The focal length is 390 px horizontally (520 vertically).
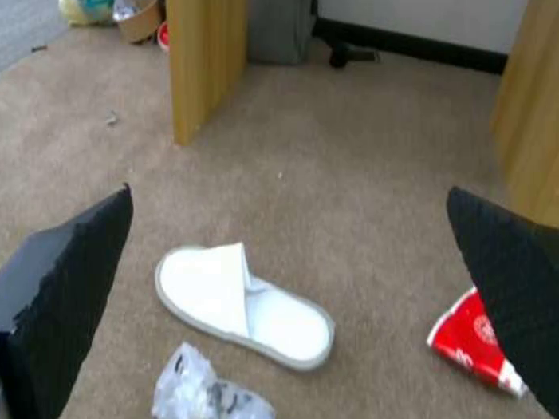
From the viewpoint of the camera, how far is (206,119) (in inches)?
35.41

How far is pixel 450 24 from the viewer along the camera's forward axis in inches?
46.49

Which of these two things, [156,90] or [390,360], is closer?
[390,360]

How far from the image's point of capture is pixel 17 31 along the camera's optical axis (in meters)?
1.162

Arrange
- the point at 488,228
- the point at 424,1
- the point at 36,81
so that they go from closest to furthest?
the point at 488,228
the point at 36,81
the point at 424,1

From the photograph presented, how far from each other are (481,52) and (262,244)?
92.1cm

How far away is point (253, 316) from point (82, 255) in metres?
0.455

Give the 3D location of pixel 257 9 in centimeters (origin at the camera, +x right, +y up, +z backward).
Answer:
(-6.4, 42.2, -107.4)

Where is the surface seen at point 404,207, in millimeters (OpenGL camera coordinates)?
(237, 2, -745)

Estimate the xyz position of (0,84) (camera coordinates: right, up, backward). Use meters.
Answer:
(-0.710, 0.239, -0.934)

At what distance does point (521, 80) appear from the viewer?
823mm

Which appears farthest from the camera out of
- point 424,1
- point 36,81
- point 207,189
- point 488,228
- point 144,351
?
point 424,1

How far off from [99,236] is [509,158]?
35.49 inches

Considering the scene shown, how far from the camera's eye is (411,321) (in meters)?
0.576

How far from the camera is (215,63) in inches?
35.71

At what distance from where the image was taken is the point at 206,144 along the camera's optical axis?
0.835 meters

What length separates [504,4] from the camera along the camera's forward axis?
1126 millimetres

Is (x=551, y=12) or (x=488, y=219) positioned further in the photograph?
(x=551, y=12)

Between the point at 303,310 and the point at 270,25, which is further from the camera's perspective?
the point at 270,25

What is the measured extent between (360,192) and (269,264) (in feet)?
0.791

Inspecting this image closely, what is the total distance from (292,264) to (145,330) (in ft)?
0.777

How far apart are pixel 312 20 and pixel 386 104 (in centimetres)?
29.6

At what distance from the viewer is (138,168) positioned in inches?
29.79
